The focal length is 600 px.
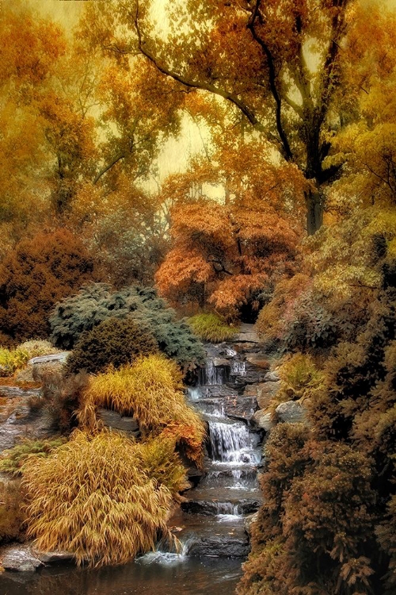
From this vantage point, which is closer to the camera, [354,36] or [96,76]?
[354,36]

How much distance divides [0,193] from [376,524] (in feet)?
64.3

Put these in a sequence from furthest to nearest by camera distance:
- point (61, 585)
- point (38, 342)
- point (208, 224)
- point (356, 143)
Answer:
point (208, 224)
point (38, 342)
point (356, 143)
point (61, 585)

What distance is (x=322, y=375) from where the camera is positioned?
844 cm

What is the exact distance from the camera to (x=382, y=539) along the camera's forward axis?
301cm

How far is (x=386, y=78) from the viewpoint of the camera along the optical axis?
34.3ft

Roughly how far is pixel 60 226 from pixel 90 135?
17.0 ft

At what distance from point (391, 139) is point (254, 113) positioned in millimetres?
8171

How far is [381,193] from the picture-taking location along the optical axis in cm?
894

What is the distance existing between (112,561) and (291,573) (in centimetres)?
349

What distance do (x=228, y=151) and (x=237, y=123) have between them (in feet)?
7.50

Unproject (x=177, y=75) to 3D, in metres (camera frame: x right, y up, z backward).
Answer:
(-0.55, 5.76, -15.59)

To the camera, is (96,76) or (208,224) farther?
(96,76)

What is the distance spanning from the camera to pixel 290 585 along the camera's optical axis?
133 inches

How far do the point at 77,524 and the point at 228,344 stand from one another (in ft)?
22.9

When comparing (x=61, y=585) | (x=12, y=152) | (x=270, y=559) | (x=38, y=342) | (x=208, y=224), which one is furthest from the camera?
(x=12, y=152)

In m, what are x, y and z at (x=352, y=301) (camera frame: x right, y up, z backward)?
(2.29, -0.06, -8.88)

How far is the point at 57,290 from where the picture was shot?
41.8 feet

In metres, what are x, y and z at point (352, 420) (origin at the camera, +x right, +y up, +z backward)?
(0.97, -0.77, -3.77)

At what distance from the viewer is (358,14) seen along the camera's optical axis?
14.4 meters

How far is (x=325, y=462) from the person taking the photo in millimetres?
3424

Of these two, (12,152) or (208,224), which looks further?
(12,152)

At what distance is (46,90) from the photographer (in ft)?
71.2
